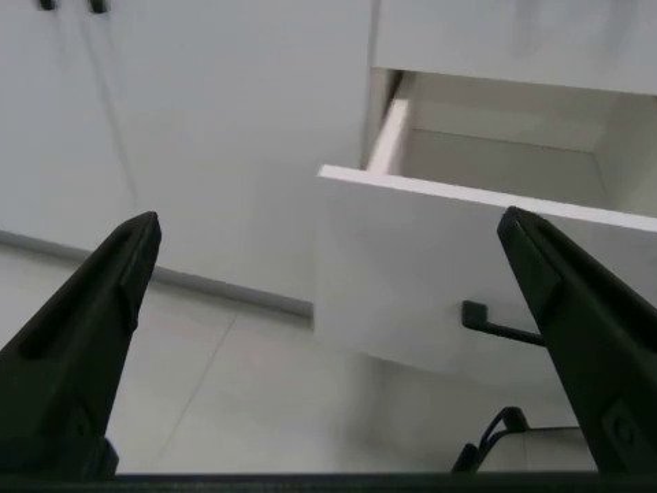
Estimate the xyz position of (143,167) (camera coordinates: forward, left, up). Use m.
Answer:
(0.687, 0.290, 0.123)

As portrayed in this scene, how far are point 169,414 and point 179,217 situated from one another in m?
0.328

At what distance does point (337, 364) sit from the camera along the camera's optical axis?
0.797 metres

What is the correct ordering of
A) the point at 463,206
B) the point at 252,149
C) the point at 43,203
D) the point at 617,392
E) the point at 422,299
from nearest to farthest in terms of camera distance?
the point at 617,392 < the point at 463,206 < the point at 422,299 < the point at 252,149 < the point at 43,203

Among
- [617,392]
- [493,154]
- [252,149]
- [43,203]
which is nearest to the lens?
[617,392]

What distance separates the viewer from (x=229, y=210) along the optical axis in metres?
0.695

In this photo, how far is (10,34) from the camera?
1.986 ft

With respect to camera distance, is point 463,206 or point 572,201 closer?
point 463,206

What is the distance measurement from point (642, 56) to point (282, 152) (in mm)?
403

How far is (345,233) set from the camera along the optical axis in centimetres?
37.8

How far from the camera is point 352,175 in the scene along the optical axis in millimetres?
354

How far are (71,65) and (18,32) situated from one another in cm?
8.3

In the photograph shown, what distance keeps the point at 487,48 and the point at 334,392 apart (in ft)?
1.833

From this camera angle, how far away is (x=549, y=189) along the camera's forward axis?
2.114 ft

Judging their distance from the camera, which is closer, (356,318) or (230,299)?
(356,318)

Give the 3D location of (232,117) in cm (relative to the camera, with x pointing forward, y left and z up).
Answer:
(59.8, 13.0, 17.3)

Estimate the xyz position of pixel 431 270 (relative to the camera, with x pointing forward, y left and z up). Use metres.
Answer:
(0.379, -0.085, -0.020)

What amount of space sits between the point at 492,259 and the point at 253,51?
0.373 m

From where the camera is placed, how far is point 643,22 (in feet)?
1.447

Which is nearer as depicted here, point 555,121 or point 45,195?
point 555,121

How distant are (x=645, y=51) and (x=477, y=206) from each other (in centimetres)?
28.0

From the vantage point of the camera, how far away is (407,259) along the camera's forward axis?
37.9 cm

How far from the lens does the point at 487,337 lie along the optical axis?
1.340 ft
